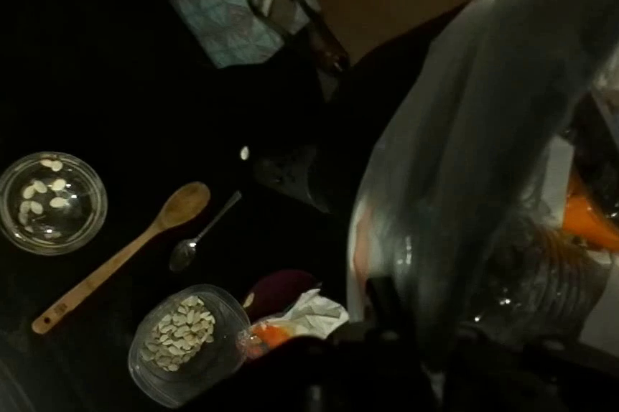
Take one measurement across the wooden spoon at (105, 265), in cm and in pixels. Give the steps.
Actual size ~ 30.8 cm
Edge pixels: (31, 323), (207, 187)
Apparent size = sqrt((207 - 31)**2 + (323 - 187)**2) = 222 px
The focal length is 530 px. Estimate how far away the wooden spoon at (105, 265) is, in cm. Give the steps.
Distance from the camera = focal length * actual size / apparent size = 530 * 30.8 / 222 = 73.5 cm
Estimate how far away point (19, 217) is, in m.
0.659
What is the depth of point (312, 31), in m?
0.856
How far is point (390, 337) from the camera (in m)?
0.126
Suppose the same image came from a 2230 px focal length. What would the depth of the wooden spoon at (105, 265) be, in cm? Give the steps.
Distance from the camera = focal length * actual size / apparent size = 2230 * 30.8 / 222 = 309.4 cm
